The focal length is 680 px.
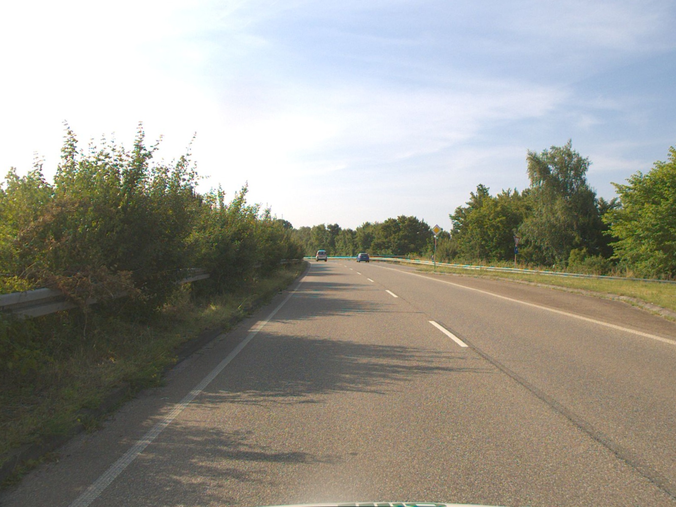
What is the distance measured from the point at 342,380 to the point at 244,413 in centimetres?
198

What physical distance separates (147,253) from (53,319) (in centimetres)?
187

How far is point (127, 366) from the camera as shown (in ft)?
25.4

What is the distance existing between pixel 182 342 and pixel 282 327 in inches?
146

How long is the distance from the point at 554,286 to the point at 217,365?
22287mm

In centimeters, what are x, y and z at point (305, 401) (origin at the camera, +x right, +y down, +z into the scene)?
(-33, 143, 693)

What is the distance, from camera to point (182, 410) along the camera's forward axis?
21.6 ft

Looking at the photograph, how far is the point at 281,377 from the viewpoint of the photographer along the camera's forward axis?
8.22 metres

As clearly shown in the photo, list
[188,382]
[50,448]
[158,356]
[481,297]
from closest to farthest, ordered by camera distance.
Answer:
[50,448] → [188,382] → [158,356] → [481,297]

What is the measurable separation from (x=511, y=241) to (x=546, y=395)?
5785 centimetres

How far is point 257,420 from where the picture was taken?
6.20m

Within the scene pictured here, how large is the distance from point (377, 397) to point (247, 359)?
2966 mm

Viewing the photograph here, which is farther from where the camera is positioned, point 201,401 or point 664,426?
point 201,401

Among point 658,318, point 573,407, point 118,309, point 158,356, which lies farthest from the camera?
point 658,318

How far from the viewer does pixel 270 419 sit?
20.4ft

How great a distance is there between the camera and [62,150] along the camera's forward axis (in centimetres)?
963

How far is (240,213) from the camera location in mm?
19381

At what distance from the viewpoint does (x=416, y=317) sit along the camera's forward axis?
15.4 metres

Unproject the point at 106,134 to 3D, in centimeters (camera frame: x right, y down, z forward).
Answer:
(-349, -171, 1040)

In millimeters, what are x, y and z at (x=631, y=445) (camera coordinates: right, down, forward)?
(2323, 1448, 5362)

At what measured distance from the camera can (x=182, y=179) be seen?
1247 centimetres

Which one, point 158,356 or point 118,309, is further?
point 118,309

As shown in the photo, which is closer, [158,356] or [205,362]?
[158,356]
